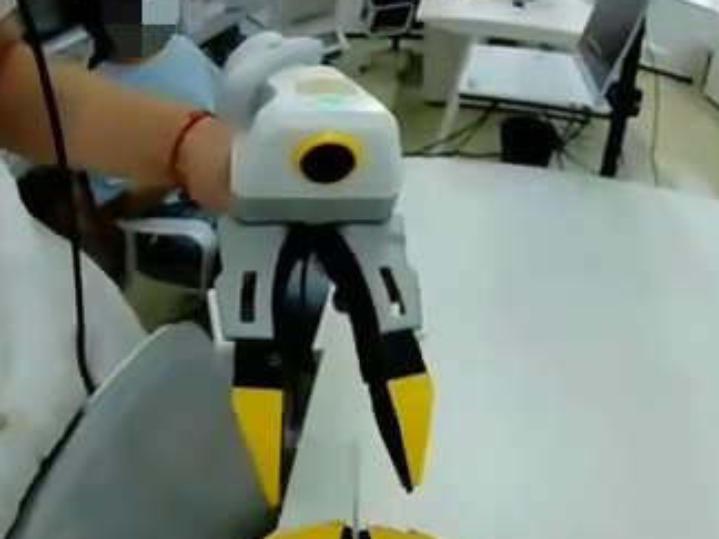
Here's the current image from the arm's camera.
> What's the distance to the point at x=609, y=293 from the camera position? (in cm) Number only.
50.8
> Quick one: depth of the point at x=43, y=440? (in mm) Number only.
204
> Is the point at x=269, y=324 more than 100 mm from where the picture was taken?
yes
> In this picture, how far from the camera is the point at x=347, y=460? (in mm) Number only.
371
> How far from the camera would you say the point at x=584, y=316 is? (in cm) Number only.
48.2
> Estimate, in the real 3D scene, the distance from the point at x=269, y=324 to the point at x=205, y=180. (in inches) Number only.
3.6
